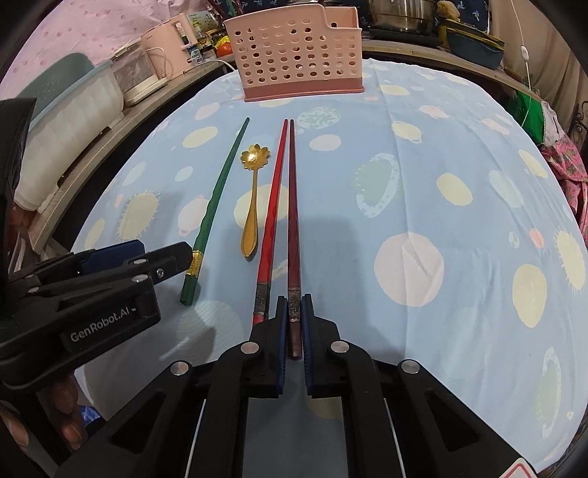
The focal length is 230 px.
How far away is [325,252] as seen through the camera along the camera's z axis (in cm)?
14.2

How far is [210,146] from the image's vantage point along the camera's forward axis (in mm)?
243

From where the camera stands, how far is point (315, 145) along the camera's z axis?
20.3 cm

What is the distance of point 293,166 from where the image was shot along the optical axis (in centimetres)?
19.1

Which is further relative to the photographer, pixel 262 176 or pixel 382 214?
pixel 262 176

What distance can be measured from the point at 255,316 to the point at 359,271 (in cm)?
6.6

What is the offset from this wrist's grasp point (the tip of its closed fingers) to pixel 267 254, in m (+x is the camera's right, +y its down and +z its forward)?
(-0.019, -0.032, 0.016)

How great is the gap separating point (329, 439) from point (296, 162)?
0.205 m

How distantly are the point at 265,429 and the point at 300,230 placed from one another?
0.412 ft

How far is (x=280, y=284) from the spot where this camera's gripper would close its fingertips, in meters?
0.019

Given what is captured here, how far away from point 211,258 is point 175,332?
0.058 meters

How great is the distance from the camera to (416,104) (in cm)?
23.0

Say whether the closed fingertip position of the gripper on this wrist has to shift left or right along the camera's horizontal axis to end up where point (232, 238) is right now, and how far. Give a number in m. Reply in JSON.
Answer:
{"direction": "left", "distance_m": 0.047}

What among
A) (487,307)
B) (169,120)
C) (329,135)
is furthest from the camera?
(169,120)

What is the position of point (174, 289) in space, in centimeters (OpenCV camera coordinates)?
(-8.8, 3.1, 14.7)

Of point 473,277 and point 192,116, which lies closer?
point 473,277

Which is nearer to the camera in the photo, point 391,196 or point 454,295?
point 454,295

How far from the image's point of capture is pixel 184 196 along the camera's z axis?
0.200 meters

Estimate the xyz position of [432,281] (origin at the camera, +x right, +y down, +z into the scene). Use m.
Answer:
(0.083, 0.021, 0.119)

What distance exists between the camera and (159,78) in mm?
529

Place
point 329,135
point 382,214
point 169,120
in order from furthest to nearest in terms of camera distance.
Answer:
point 169,120 → point 329,135 → point 382,214

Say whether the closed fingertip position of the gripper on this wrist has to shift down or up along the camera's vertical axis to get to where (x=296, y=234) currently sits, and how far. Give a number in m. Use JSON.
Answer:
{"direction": "up", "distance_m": 0.045}

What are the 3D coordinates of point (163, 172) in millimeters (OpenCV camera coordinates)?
(-162, -92, 235)

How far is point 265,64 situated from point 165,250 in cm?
29.2

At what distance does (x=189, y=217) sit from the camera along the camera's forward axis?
183mm

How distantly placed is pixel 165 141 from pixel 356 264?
0.335 metres

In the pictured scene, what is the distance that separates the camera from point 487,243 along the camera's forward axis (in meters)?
0.122
